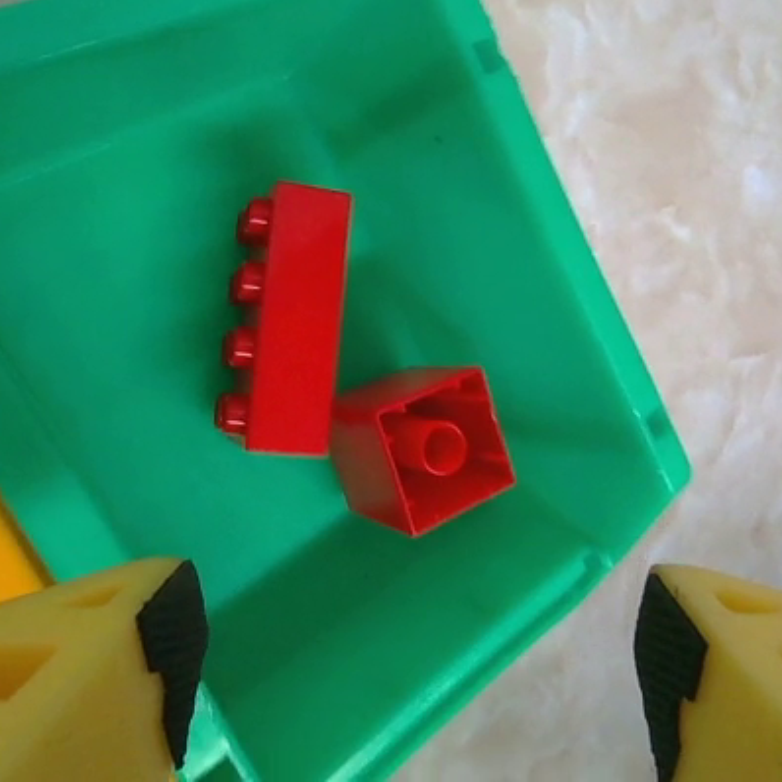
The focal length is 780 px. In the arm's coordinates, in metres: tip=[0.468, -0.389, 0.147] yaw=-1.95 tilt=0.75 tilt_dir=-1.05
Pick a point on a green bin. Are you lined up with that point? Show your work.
Green bin: pixel (93, 213)
Going straight down, the gripper lands at: (185, 493)
Offset right in the picture: about -0.026 m
Offset up in the picture: about 0.069 m
Picture right, in the arm's axes = (cos(yaw), sin(yaw)) = (cos(-1.95), sin(-1.95)) = (-0.370, -0.929)
Picture up, in the arm's axes = (-sin(yaw), cos(yaw)) = (0.929, -0.370)
Move = offset right * picture right + offset up * picture up = -0.026 * (-0.370, -0.929) + 0.069 * (0.929, -0.370) = (0.074, -0.001) m
Goal = tip + move = (0.468, -0.389) + (0.074, -0.001) = (0.542, -0.390) m
Length of the move = sqrt(0.074^2 + (-0.001)^2) = 0.074 m
Lined up (within 0.02 m)? 0.074 >= 0.02, so no
